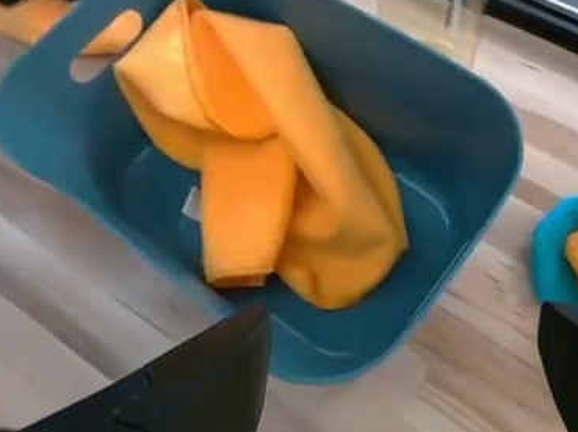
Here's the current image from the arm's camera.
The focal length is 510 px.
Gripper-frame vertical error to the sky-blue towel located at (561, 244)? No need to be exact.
down by 7 centimetres
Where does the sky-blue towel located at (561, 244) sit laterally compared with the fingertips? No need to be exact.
right by 12 centimetres
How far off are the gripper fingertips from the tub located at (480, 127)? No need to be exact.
21 centimetres
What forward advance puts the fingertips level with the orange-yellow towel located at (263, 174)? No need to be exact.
24 centimetres
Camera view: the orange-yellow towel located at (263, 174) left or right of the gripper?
left
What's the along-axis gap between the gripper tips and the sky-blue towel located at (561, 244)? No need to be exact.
23 centimetres
